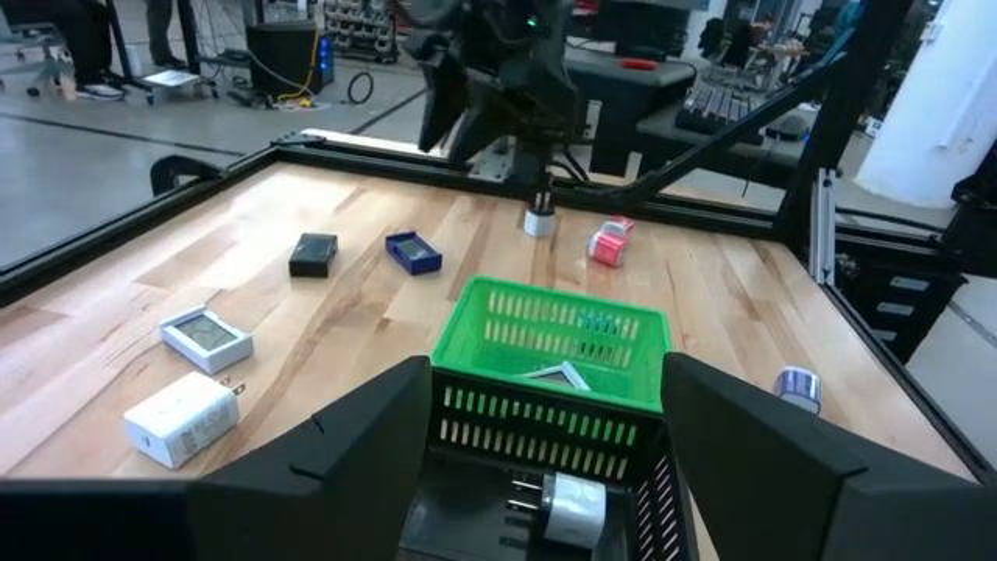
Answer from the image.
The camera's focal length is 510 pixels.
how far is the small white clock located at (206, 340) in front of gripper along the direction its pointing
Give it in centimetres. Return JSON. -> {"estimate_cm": 22.5}
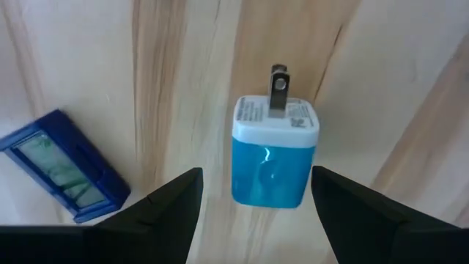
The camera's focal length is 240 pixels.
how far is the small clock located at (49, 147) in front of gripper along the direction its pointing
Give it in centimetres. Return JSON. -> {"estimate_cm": 1.2}
